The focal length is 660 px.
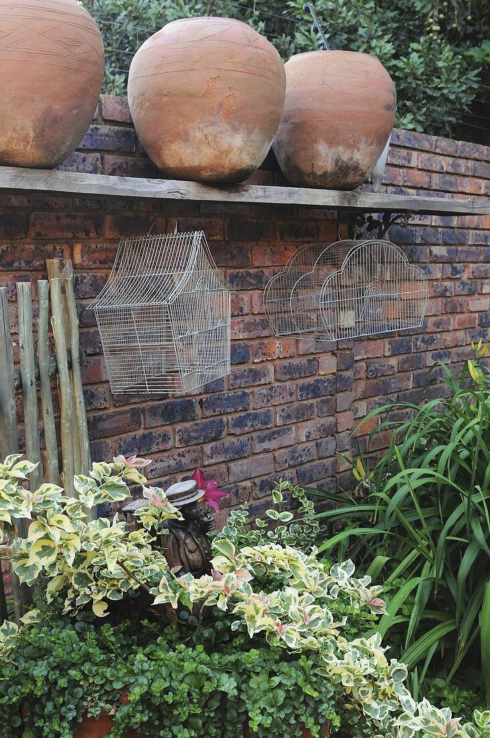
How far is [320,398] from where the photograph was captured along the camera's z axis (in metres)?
2.58

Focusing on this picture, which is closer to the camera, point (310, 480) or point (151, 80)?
point (151, 80)

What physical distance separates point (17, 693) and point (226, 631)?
45 centimetres

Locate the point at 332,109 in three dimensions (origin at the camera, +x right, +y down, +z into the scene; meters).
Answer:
(0.27, -0.81, 2.08)

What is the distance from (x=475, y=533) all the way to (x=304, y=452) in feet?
2.43

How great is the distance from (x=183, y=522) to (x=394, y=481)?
0.91 m

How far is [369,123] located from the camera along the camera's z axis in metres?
2.11

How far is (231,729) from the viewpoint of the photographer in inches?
50.1

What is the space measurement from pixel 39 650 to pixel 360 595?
764 millimetres

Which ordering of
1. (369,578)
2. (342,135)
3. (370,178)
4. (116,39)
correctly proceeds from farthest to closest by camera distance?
(116,39) → (370,178) → (342,135) → (369,578)

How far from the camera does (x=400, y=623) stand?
6.73ft

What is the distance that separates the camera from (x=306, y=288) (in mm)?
2428

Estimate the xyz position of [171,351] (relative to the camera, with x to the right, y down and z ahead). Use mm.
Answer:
(-197, -48, 1787)

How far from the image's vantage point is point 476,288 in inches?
135

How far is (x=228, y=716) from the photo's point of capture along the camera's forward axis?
4.17 feet

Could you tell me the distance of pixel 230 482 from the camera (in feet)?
7.55

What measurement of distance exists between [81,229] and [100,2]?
2584mm

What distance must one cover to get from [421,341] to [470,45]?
216 centimetres

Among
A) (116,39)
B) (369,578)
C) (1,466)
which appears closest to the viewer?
(1,466)

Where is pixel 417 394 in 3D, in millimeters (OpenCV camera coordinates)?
(814, 122, 3135)

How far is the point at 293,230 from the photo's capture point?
2.41m

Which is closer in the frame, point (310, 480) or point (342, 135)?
point (342, 135)

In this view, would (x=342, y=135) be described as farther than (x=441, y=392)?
No
